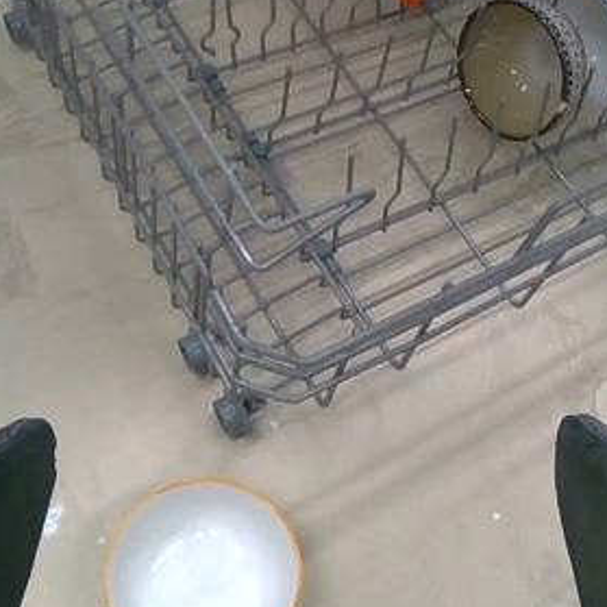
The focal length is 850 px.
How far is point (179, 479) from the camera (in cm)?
56.0
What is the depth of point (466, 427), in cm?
61.4
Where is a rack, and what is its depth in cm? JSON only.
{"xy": [299, 159], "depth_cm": 69.4}
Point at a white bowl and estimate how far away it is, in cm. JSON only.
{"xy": [205, 555], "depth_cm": 52.6}
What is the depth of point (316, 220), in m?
0.665
